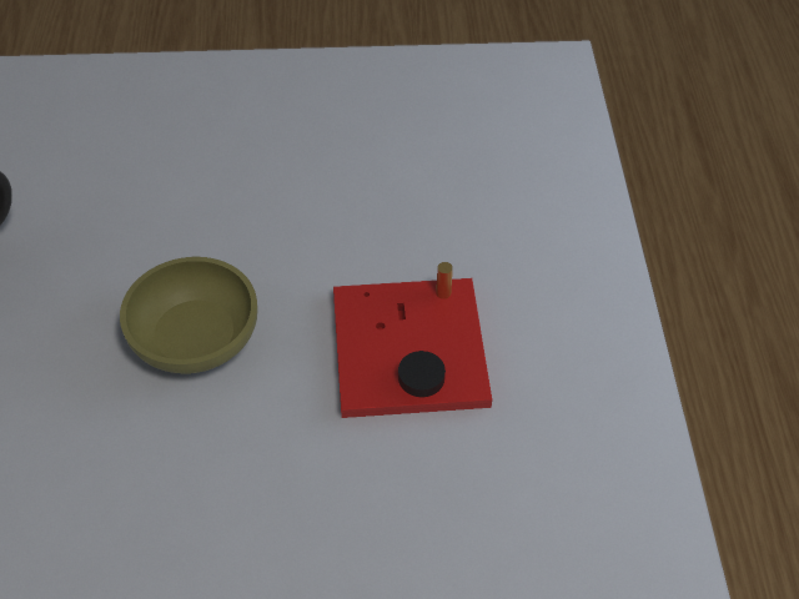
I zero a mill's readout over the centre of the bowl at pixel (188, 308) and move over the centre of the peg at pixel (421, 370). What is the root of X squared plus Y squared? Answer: 0.176 m
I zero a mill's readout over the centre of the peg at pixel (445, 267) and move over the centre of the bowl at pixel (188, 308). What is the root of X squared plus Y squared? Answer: 0.191 m
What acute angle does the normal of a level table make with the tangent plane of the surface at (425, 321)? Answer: 90 degrees
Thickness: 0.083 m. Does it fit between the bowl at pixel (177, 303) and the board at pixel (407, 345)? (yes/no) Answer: no
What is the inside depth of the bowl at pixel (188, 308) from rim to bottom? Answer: 0.028 m
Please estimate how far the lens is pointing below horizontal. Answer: 52 degrees
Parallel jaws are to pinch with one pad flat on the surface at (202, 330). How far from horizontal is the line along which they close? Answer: 90 degrees
